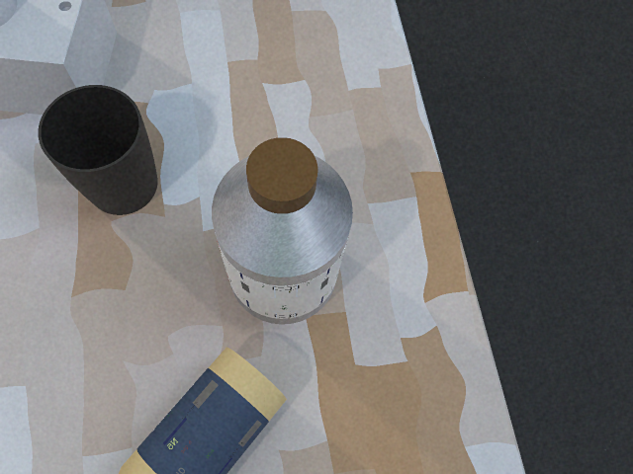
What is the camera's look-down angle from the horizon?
About 68 deg.
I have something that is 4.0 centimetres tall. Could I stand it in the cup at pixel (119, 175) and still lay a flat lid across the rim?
Yes.
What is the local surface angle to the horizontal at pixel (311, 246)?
About 53 deg.
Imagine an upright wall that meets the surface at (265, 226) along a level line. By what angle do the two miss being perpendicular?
About 53 deg.
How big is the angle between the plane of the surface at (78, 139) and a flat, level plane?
About 85 deg.
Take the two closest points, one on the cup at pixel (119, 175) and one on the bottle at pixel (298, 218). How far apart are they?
About 6.1 centimetres.
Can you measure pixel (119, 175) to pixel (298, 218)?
About 12.9 centimetres.
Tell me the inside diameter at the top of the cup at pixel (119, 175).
About 5.3 centimetres.
